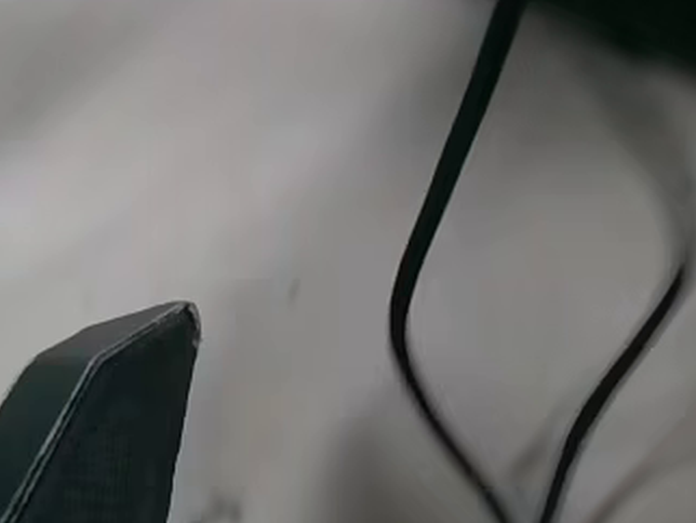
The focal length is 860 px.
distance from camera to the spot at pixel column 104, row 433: 7cm
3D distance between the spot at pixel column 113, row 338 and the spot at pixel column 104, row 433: 1cm
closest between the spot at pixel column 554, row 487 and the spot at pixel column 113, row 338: the spot at pixel column 113, row 338
